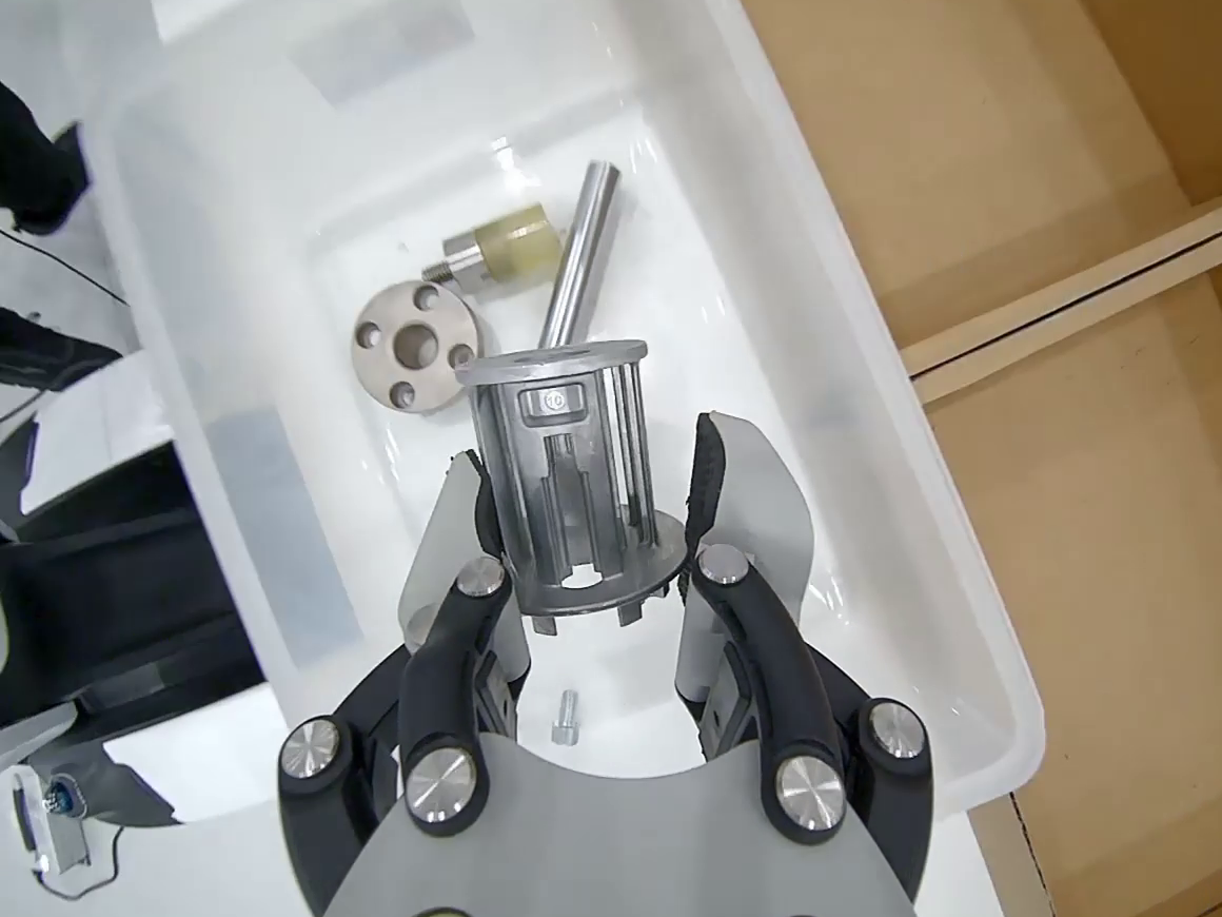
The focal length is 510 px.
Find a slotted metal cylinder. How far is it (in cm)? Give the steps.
Position in the image: (559, 422)
Opposite edges: (496, 502), (649, 471)
Span in the image = √((649 - 496)² + (502 - 471)²) = 156 px
Real span ≈ 3.3 cm
Distance from the camera = focal length × real span / span in the image = 510 × 3.3 / 156 = 10.8 cm
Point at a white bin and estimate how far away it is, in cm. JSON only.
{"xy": [433, 77], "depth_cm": 22.7}
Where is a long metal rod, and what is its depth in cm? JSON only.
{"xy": [602, 178], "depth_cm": 21.7}
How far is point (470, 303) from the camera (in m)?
0.231
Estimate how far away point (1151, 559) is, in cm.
21.5
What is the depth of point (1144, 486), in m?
0.214
